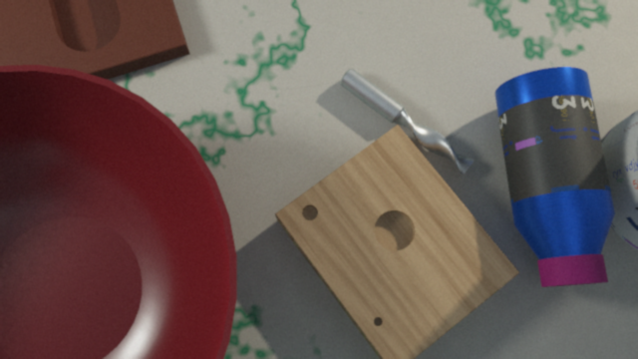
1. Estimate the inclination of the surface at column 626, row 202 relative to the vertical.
1 degree.
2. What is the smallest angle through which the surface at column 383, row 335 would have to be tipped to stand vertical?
90 degrees.
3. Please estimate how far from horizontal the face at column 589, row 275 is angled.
4 degrees.
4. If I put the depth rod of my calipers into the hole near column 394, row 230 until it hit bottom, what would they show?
6 mm.
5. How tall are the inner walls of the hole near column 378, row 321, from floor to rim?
4 mm.
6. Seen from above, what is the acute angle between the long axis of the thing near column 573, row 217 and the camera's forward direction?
6 degrees.
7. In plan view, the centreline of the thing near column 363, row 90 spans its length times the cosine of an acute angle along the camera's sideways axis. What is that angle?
39 degrees.
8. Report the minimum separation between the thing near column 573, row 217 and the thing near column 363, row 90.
16 mm.
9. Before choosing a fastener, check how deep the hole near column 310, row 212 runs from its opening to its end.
4 mm.
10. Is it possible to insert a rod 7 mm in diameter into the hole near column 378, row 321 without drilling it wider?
No.
